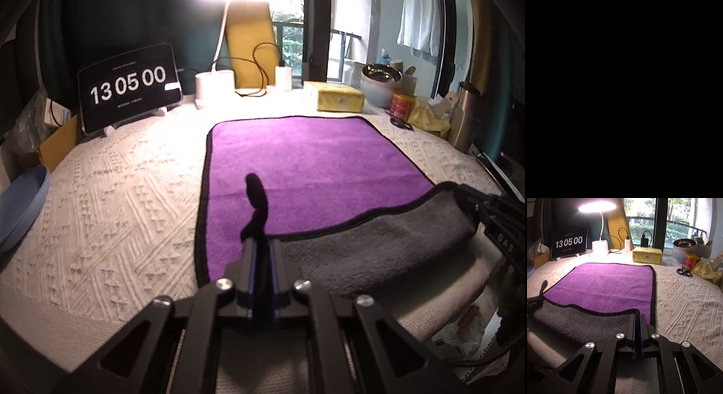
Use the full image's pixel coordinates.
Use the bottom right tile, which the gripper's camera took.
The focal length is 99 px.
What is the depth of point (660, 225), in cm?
53.9
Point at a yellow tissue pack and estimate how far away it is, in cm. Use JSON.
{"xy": [647, 255], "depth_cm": 37.5}
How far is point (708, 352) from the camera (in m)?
0.10
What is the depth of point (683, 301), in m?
0.21
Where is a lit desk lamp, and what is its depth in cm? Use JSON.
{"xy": [599, 247], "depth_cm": 47.3}
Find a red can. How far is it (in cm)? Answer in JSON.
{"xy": [691, 262], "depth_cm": 33.6}
